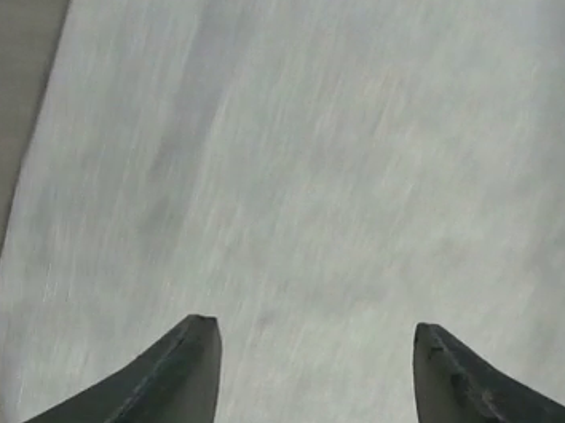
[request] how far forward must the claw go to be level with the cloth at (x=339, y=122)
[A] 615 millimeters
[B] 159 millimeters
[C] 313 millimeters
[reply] B
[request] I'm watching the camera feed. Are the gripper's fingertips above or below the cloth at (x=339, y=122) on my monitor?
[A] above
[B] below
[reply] B
